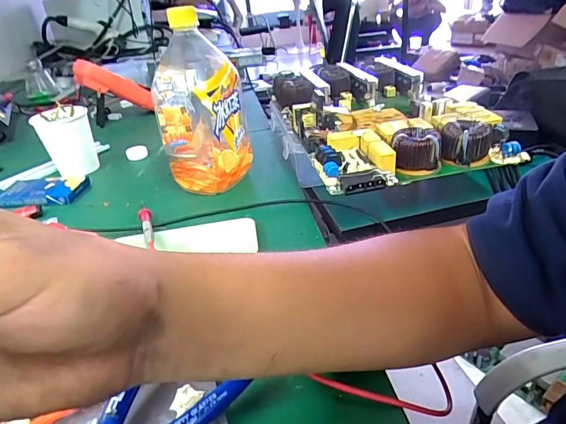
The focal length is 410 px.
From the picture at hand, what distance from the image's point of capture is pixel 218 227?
0.422m

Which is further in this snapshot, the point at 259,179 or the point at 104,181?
the point at 104,181

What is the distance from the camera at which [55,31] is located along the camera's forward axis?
1844mm

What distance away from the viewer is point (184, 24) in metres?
0.440

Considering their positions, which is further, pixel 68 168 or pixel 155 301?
pixel 68 168

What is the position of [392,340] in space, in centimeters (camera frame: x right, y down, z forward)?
(6.3, 7.4, 23.1)

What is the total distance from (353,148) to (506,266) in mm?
200

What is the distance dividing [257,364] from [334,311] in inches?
1.85

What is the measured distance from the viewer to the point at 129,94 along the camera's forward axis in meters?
0.837

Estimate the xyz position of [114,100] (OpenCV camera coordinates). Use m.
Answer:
(-0.388, -0.258, 0.962)

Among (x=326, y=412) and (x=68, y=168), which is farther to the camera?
(x=68, y=168)

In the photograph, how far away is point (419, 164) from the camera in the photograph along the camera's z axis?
0.384 m

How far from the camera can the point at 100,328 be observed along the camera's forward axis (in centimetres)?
13.9

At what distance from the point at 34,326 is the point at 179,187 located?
40.4 centimetres

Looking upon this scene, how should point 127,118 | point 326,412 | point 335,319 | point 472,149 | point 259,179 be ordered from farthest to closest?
point 127,118 → point 259,179 → point 472,149 → point 326,412 → point 335,319

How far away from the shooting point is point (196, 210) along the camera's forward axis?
0.469 m

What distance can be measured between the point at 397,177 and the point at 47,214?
16.47 inches

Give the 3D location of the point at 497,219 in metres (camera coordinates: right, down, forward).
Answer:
(0.145, 0.005, 0.269)

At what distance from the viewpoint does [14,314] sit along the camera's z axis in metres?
0.123

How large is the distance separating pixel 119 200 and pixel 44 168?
6.77 inches

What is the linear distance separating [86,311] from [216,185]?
1.182ft

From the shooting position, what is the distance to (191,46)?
48.9 centimetres

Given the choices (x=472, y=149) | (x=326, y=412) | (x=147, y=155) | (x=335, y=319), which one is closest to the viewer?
(x=335, y=319)
